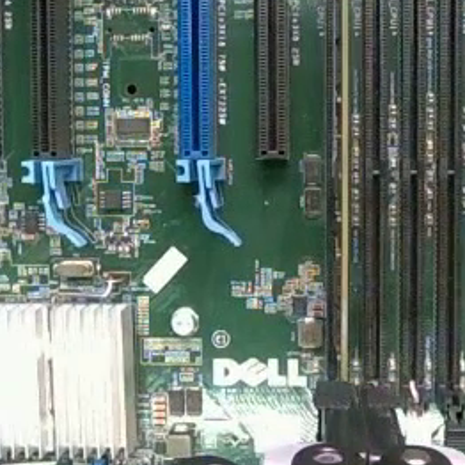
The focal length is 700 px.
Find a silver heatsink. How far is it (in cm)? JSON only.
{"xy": [50, 378], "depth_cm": 19.1}
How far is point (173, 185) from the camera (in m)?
0.197
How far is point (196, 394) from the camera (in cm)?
19.9
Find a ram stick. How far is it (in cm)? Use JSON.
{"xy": [343, 112], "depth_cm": 17.5}
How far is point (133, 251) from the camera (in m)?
0.198
